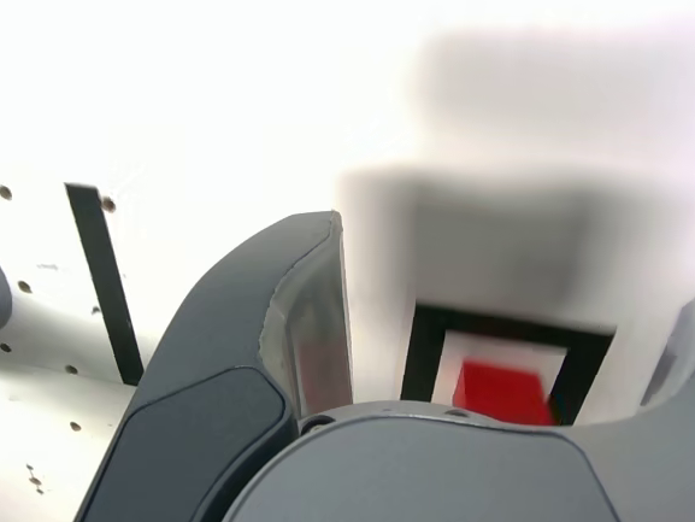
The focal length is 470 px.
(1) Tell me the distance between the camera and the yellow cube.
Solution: Can't see any yellow cube
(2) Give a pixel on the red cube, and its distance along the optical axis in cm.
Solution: (504, 392), 23.8 cm
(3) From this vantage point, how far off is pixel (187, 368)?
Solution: 7.5 cm
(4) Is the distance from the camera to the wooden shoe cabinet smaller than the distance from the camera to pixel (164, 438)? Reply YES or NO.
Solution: Not found
